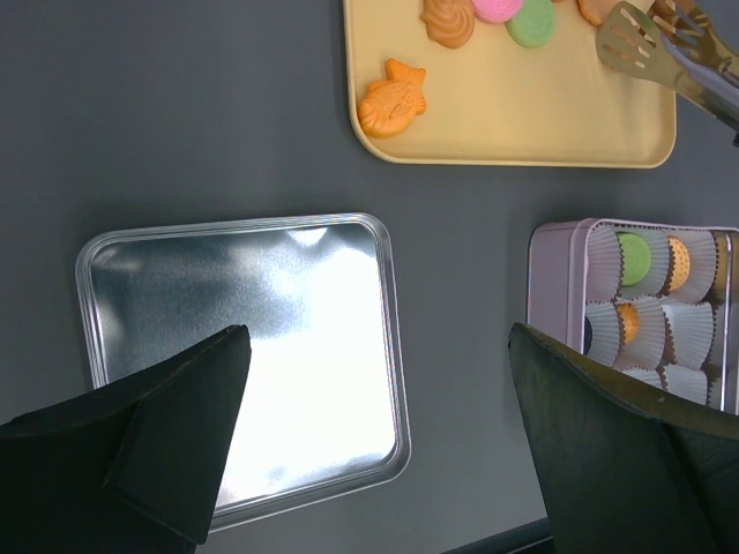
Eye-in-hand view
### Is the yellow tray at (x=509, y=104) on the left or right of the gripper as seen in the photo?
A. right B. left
A. right

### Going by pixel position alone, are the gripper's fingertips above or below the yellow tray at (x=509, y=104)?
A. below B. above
A. below

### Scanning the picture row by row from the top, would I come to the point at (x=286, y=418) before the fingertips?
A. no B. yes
A. no

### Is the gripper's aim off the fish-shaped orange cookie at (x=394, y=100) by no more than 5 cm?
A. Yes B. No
A. Yes

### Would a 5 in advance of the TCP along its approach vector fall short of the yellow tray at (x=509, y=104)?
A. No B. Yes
B. Yes

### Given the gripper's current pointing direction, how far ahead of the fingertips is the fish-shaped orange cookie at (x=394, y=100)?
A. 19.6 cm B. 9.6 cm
A. 19.6 cm

